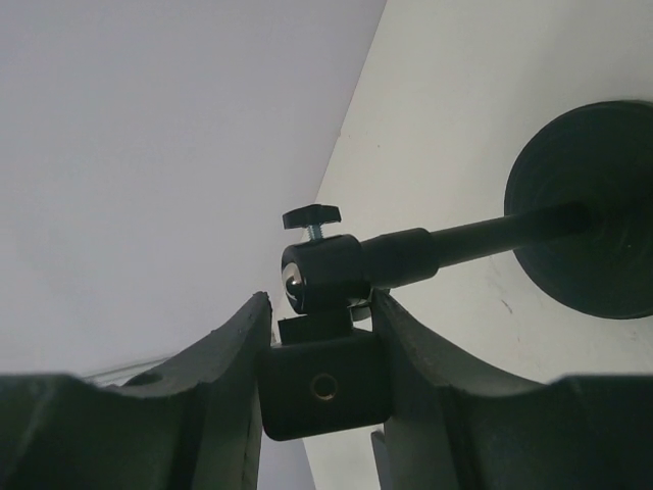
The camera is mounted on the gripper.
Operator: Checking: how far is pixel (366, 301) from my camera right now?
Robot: ~14.7 cm.
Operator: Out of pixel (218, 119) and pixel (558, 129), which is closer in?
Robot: Pixel (558, 129).
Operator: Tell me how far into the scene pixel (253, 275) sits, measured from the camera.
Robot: ~77.7 cm.
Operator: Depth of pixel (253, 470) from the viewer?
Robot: ~9.8 cm.
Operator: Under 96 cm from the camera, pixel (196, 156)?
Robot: Yep.
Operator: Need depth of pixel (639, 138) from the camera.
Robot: ~17.8 cm.
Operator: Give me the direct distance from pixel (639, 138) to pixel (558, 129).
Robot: ~4.1 cm.
